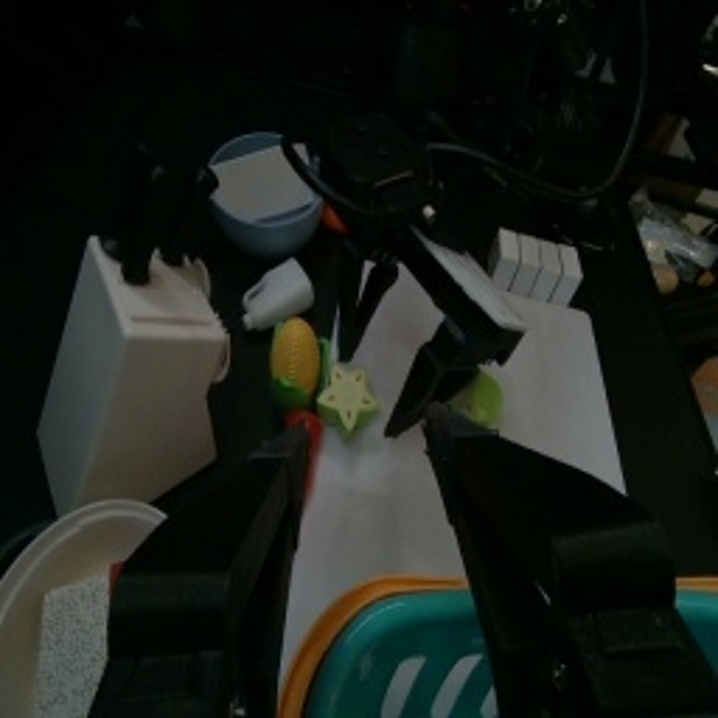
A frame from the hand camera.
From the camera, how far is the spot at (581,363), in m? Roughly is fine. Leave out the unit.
0.47
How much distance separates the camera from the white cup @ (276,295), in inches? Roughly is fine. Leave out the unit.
16
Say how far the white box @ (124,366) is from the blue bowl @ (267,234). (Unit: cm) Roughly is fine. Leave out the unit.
21
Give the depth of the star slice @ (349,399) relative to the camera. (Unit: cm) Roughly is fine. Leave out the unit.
37
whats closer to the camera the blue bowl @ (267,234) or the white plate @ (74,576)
white plate
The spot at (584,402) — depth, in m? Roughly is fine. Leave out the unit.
0.45
